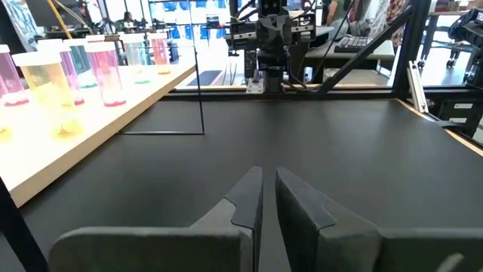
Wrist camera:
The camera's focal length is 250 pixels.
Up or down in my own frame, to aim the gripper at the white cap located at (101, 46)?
up
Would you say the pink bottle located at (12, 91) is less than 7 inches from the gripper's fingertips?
no
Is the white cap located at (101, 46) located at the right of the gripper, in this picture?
no
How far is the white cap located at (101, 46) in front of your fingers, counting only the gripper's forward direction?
15.7 centimeters
